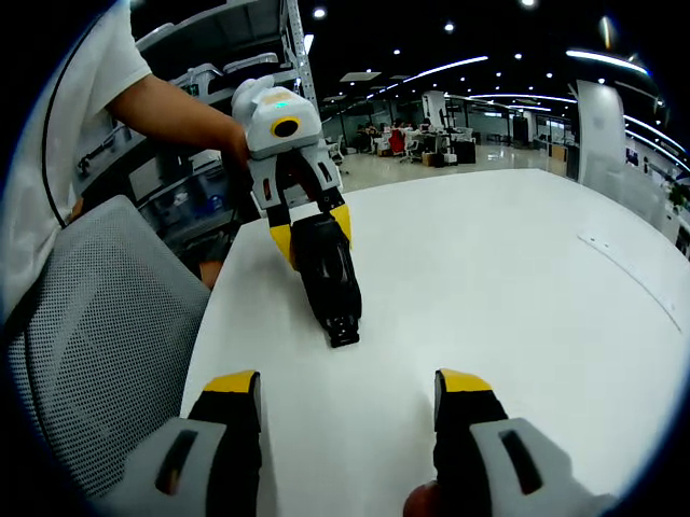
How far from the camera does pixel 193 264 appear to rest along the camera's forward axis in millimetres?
1119

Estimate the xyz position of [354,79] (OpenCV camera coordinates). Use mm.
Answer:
(135, -4692, 4286)

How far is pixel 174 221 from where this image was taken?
3.389ft

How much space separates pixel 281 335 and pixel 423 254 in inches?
7.39

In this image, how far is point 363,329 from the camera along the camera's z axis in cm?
19.2

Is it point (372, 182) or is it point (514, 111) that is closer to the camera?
point (372, 182)

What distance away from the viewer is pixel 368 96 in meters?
4.91

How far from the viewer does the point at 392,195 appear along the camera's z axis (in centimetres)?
48.9

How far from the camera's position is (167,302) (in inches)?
8.24

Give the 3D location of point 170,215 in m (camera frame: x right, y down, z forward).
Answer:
(-1.047, -0.298, 1.020)

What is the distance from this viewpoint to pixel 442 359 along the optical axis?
0.15 metres

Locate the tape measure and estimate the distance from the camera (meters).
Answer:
[329, 276], 0.176 meters

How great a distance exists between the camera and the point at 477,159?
12.806 feet

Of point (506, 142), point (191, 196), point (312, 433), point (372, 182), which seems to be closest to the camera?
point (312, 433)

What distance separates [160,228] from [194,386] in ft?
4.69

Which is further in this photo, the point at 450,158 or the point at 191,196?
the point at 450,158

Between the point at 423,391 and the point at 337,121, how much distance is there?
21.517 ft

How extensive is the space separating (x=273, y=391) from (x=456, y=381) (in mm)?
132

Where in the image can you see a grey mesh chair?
[97,322]
